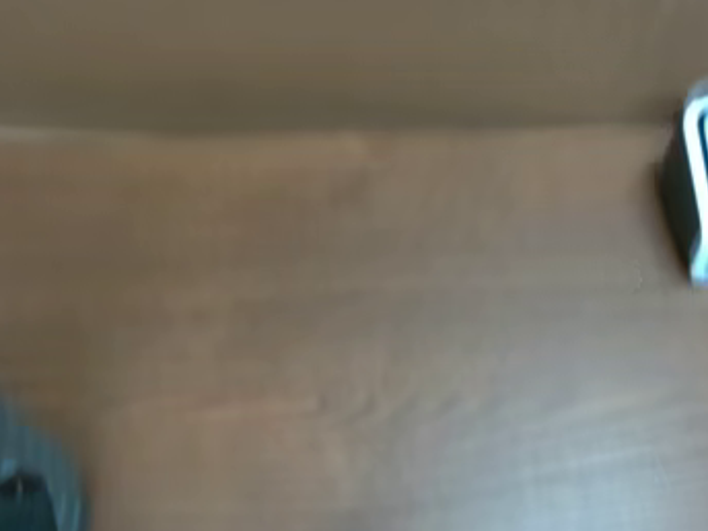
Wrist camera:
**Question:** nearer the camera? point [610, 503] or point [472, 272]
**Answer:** Point [610, 503]

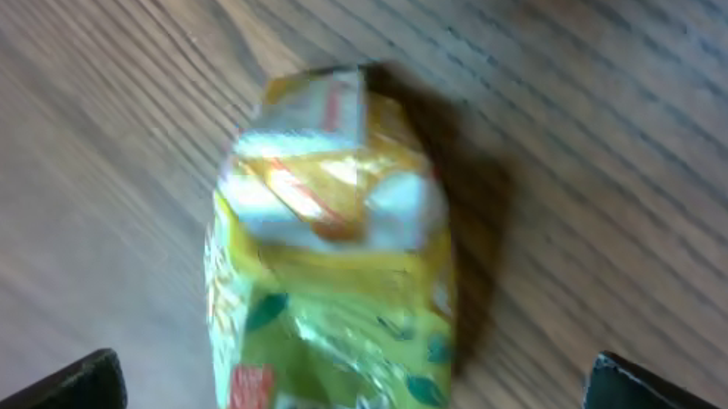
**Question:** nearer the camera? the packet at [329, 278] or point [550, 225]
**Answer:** The packet at [329, 278]

